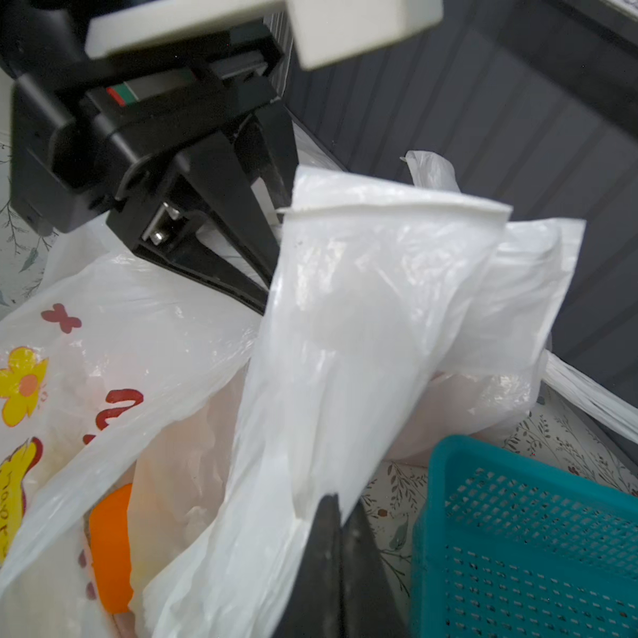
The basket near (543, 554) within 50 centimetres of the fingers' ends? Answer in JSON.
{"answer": true}
